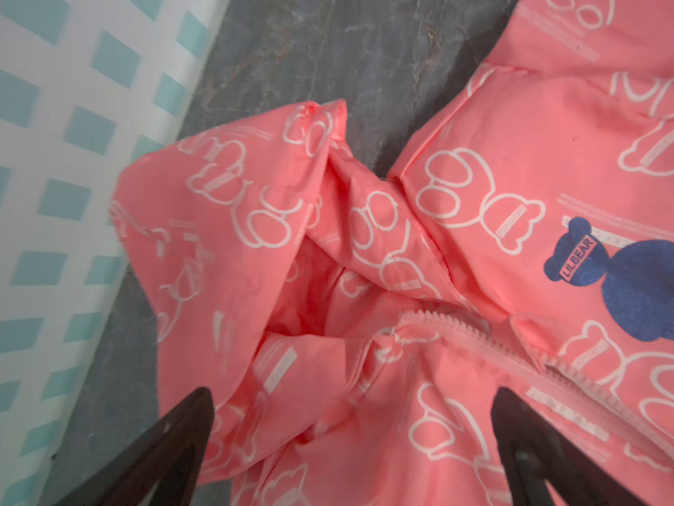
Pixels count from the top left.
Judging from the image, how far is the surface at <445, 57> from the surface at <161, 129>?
10.1 inches

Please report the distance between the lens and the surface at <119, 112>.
10.6 inches

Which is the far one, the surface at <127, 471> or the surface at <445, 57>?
the surface at <445, 57>

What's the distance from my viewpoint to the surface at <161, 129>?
10.8 inches

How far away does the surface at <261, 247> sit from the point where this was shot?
5.5 inches

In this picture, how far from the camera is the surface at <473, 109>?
6.3 inches

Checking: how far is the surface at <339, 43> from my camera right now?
8.4 inches

